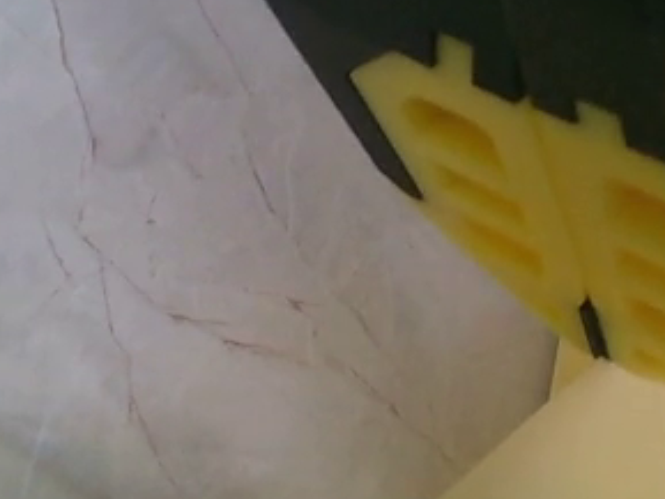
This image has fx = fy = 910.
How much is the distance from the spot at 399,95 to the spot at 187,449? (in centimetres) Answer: 7 centimetres.
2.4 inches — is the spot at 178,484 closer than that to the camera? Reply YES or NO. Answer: NO.
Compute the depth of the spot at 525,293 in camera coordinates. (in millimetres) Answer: 106 millimetres.
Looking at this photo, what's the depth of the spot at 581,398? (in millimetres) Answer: 147 millimetres.
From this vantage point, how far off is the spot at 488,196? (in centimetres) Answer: 9 centimetres.
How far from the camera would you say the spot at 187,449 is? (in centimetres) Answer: 13 centimetres.
